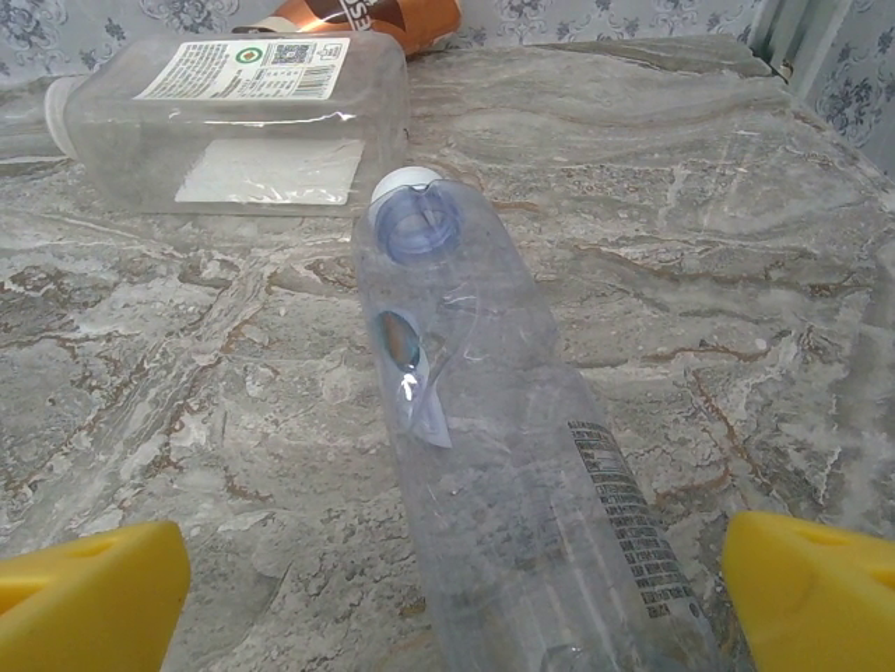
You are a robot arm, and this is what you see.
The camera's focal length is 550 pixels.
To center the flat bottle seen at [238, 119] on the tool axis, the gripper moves nine centimetres to the left and six centimetres up.
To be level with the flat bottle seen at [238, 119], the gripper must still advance seventeen centimetres.
